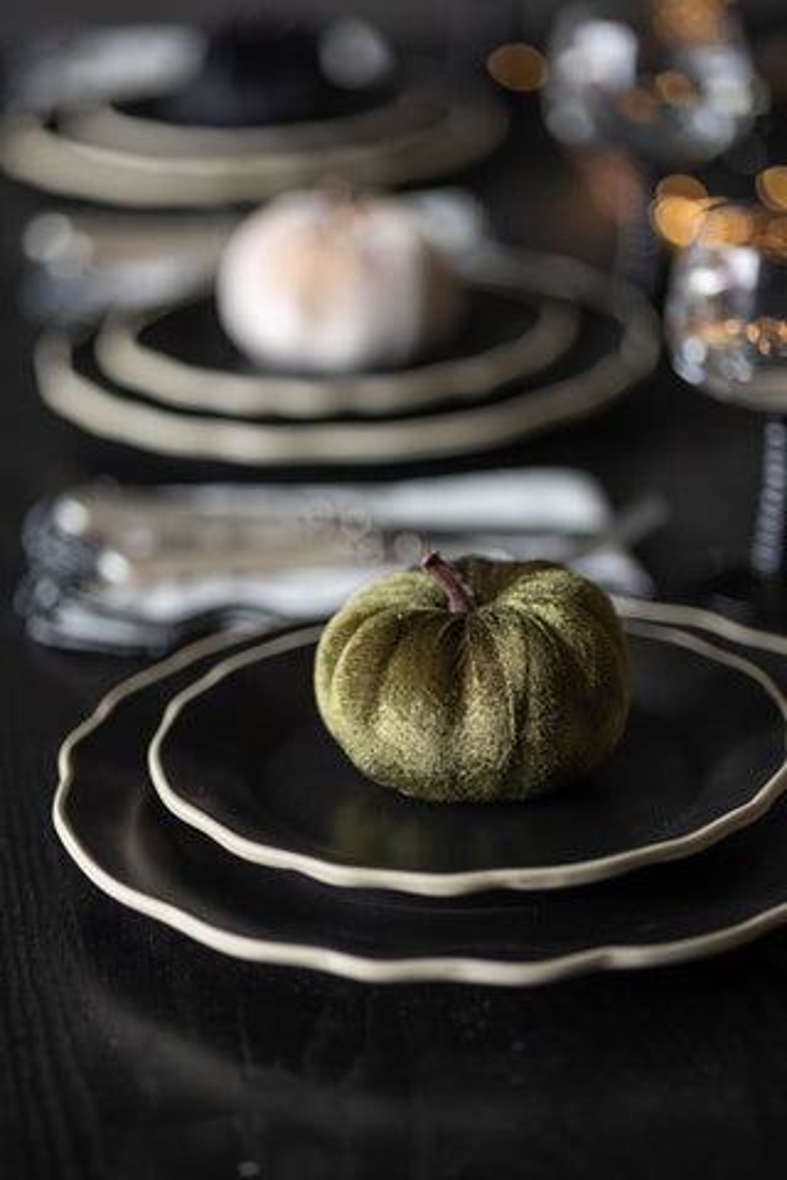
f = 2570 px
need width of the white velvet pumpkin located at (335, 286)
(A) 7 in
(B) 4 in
(B)
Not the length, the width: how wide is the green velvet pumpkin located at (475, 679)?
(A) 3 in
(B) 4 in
(B)
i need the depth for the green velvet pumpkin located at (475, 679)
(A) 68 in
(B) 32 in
(B)
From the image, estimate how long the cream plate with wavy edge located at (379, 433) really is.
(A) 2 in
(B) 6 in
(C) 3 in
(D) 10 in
(D)
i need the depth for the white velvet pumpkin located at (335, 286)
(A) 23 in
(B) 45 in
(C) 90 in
(B)
